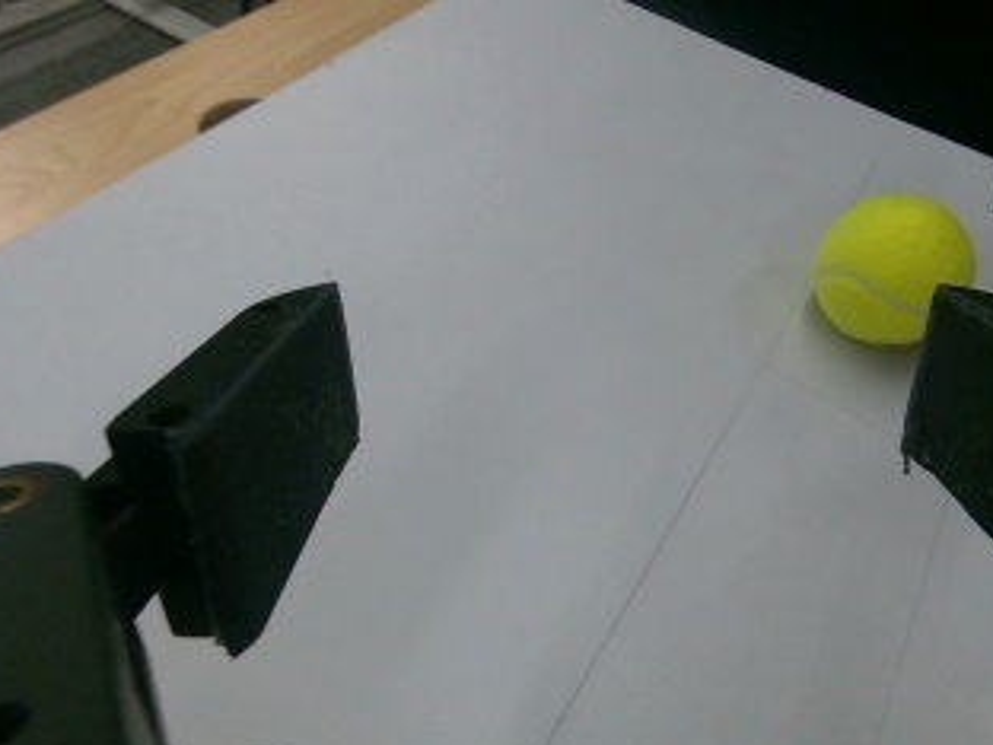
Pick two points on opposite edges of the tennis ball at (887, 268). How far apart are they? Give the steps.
Real size ≈ 6.6 cm
Opposite edges: (833, 323), (947, 209)
Apparent size = √((947 − 833)² + (323 − 209)²) = 161 px
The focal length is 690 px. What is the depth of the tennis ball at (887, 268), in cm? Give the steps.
Distance = focal length × real size / apparent size = 690 × 6.6 / 161 = 28.3 cm
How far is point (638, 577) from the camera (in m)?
0.25
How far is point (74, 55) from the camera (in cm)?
143.3
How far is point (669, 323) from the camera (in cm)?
32.2
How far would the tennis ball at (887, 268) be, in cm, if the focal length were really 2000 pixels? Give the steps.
Distance = focal length × real size / apparent size = 2000 × 6.6 / 161 = 82.0 cm
